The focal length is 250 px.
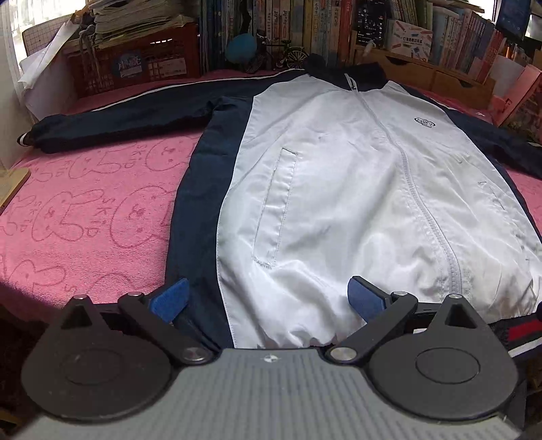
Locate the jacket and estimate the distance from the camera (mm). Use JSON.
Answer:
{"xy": [339, 190], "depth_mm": 206}

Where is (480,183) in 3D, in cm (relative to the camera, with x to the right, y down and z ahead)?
(26.9, -4.5, 24.0)

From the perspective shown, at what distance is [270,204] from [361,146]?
14.9 cm

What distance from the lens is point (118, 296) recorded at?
6.08 inches

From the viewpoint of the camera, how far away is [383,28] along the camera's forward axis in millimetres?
440

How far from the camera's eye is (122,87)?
0.483 m

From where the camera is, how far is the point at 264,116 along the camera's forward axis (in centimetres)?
31.8

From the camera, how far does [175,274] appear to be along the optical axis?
0.154m

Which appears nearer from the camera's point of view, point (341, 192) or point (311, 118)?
point (341, 192)

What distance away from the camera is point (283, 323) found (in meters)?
0.133

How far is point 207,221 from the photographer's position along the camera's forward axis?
18.3cm

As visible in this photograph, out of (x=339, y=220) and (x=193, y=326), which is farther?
(x=339, y=220)

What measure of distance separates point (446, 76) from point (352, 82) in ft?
1.048

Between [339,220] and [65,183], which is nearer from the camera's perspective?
[339,220]

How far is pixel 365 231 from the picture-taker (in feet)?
0.606

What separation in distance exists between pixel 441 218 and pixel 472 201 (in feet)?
0.273

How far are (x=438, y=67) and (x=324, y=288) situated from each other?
67.4cm

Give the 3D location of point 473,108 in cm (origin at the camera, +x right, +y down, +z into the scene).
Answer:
(58.0, -32.0, 50.0)

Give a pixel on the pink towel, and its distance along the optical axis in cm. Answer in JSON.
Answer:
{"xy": [85, 210], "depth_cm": 21.0}
